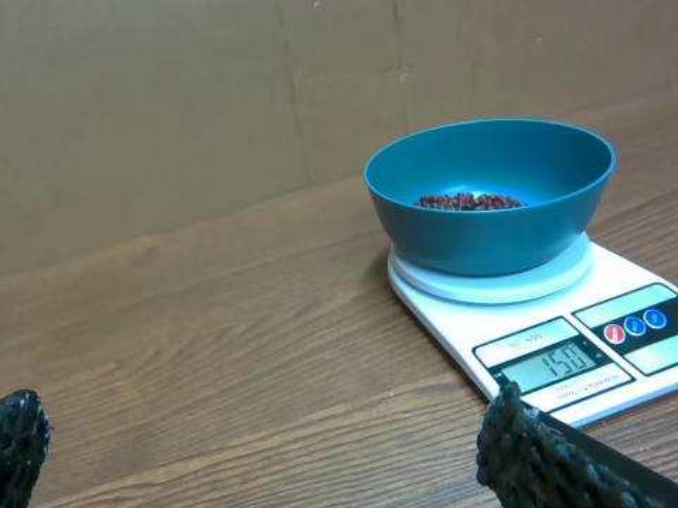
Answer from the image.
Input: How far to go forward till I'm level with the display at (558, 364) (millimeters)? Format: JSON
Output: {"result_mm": 144}
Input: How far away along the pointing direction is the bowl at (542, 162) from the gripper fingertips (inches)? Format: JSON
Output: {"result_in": 11.6}
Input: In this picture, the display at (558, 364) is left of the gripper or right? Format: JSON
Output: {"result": "right"}
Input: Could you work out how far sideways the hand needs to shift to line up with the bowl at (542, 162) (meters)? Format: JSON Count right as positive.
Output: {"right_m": 0.220}
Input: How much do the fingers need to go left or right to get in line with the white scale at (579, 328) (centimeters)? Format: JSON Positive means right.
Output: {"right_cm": 19.3}
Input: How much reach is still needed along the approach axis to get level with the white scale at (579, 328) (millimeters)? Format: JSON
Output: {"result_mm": 166}
